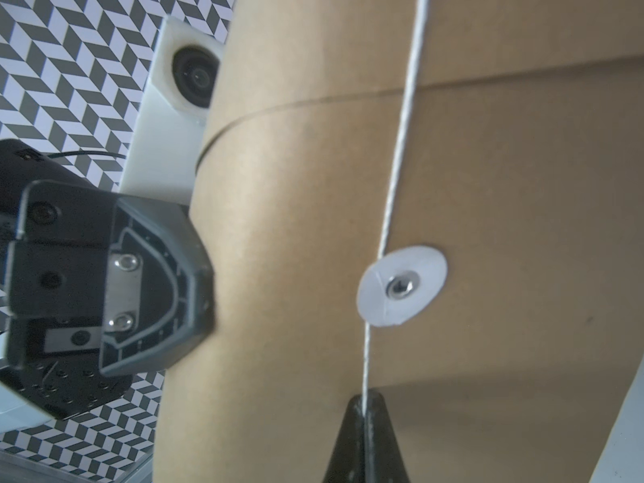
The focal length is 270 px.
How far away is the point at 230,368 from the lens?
0.260 ft

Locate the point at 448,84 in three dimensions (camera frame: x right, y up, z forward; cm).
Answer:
(2.7, 3.0, 5.5)

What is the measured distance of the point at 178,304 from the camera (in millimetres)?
81

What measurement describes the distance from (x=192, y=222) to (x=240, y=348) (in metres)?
0.038

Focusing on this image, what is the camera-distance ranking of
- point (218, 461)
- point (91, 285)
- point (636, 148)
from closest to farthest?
point (636, 148) < point (218, 461) < point (91, 285)

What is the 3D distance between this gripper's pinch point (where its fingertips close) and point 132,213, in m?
0.097

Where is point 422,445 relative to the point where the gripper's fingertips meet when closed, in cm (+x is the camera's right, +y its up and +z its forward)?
(2.5, -1.8, 0.5)

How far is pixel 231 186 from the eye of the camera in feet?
0.228

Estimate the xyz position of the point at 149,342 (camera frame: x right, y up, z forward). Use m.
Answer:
(-0.054, -0.030, 0.090)

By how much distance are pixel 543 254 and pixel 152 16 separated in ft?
2.077

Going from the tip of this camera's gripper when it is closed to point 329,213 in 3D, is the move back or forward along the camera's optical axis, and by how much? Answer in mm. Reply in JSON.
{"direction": "back", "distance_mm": 25}

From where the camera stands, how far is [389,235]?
0.070 m

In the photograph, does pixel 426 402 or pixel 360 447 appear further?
pixel 426 402

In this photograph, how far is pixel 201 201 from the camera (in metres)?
0.080

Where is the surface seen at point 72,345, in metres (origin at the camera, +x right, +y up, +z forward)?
(-0.104, -0.041, 0.121)

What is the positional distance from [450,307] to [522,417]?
2.68 inches

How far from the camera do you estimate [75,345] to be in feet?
0.398

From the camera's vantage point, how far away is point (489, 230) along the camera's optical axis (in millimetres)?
71

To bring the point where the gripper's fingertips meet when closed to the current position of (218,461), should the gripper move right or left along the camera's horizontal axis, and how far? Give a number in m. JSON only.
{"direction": "left", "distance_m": 0.046}

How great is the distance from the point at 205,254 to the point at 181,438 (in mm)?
58

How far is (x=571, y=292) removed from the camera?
0.278 ft

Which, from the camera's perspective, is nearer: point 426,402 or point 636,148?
point 636,148

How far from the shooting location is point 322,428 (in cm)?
8.7

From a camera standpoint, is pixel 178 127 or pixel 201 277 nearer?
pixel 201 277

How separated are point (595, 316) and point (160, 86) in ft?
0.622

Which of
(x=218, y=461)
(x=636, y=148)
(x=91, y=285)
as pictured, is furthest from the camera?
(x=91, y=285)

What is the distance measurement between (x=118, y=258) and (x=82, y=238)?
21 mm
